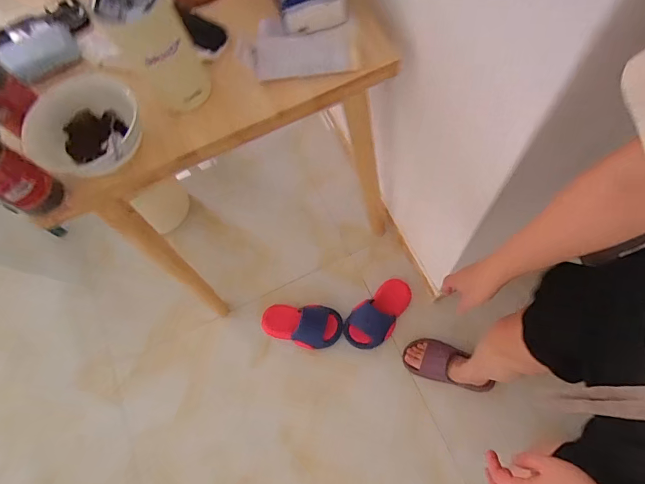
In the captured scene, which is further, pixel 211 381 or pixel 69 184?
pixel 211 381

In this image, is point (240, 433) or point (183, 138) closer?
point (183, 138)

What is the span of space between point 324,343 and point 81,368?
2.245 ft

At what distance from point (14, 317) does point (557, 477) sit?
1.397 metres

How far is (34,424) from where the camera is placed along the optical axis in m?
1.216

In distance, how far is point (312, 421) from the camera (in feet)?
3.997

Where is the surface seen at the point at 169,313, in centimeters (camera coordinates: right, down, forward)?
(-45.7, 21.7, 127.3)

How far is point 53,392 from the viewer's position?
120.9 centimetres

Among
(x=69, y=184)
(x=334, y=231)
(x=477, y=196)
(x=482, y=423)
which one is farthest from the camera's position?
(x=334, y=231)

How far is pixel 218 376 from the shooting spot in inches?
49.02

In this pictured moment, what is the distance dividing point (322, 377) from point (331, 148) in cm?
72.0

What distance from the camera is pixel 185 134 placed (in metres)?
0.632

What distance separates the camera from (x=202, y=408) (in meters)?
1.205

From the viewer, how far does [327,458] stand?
1.166 metres

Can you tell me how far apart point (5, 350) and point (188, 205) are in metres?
0.669

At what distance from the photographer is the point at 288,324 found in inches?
47.32

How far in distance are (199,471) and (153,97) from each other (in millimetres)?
998

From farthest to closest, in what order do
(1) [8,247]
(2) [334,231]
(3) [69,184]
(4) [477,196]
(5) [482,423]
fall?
(1) [8,247] → (2) [334,231] → (5) [482,423] → (4) [477,196] → (3) [69,184]

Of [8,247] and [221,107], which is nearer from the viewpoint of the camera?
[221,107]

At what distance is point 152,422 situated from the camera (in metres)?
1.169

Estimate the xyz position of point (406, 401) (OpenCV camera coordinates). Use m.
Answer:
(0.262, 0.489, 1.222)

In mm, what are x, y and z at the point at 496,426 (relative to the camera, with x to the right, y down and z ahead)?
(502, 529, 1115)

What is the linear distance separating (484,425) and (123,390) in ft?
3.387
